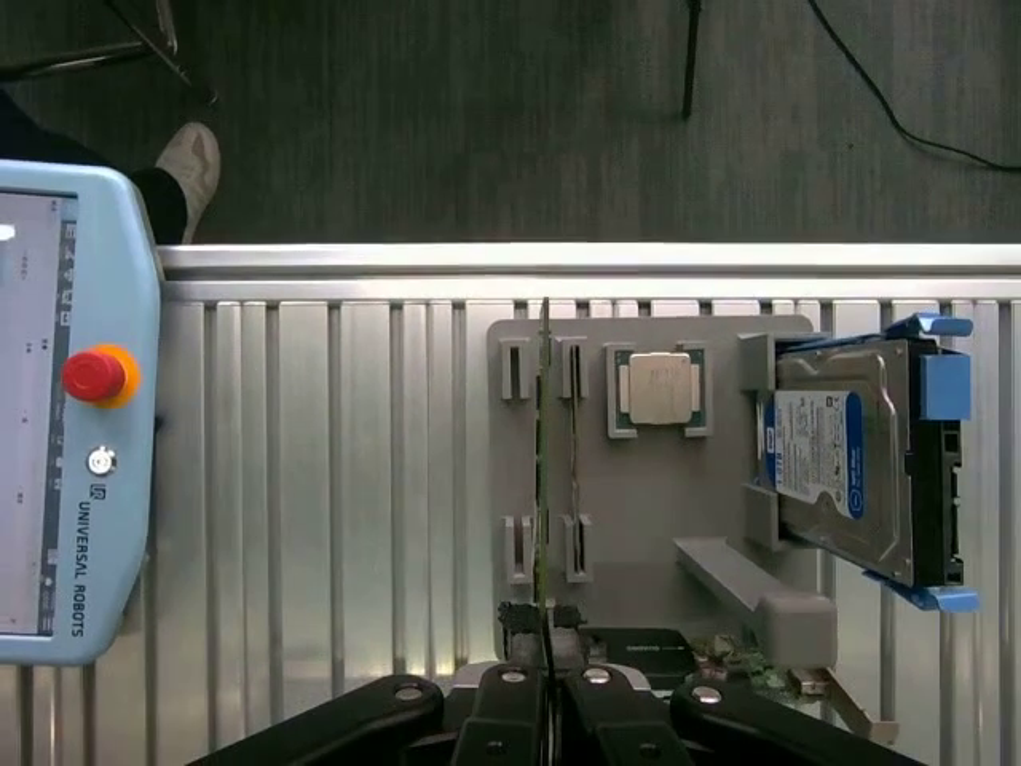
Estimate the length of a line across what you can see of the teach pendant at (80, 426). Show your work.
Actual span ≈ 29.3 cm
Endpoints: (80, 166), (80, 664)
Span in pixels = 664 − 166 = 498 px
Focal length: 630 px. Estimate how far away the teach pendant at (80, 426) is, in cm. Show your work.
Distance from the camera = focal length × actual span / span in pixels = 630 × 29.3 / 498 = 37.1 cm
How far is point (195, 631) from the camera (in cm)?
39.8
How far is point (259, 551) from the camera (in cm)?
39.8
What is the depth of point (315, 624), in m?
0.40
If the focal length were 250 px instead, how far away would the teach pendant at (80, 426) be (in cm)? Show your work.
Distance from the camera = focal length × actual span / span in pixels = 250 × 29.3 / 498 = 14.7 cm
